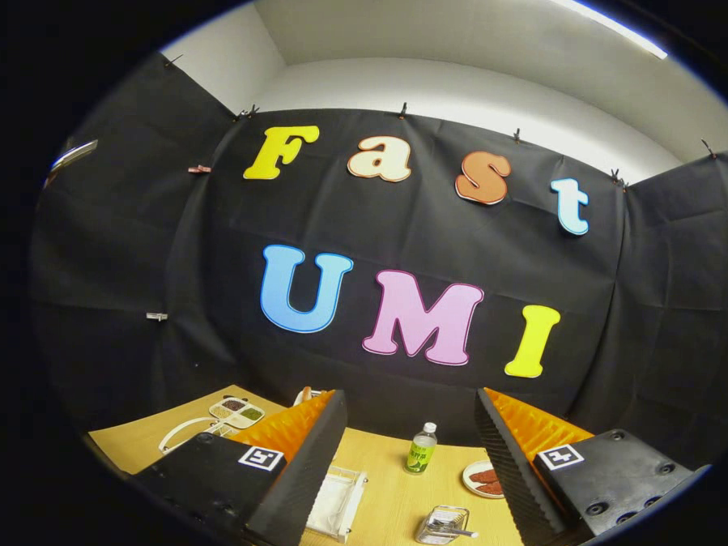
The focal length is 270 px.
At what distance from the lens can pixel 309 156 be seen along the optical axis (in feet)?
3.156

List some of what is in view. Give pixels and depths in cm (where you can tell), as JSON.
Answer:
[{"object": "small wire basket", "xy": [442, 525]}, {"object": "clear dish rack", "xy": [338, 502]}, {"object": "small bottle", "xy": [420, 450], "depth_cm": 49.1}, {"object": "wooden counter", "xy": [385, 512]}, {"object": "ceiling light strip", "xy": [591, 16]}]

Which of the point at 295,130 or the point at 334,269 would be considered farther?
the point at 295,130

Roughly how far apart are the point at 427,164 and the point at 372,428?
111.7 centimetres

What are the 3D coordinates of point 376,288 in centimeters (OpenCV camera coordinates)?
(3.8, 5.8, 85.5)

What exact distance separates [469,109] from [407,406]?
147.4cm

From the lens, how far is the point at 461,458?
0.593m

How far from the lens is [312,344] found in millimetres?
868

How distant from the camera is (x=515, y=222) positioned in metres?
0.815

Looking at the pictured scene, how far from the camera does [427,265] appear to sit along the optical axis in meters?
0.841

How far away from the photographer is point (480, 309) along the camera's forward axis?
798mm

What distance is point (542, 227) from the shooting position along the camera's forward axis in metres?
0.797

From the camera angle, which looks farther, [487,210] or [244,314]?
[244,314]

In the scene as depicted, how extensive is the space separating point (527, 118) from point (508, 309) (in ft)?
3.582

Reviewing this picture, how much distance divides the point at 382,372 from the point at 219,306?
2.257 ft

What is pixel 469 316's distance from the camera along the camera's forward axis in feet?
2.623

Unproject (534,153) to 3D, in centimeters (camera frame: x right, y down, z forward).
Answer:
(67.7, -60.0, 83.7)
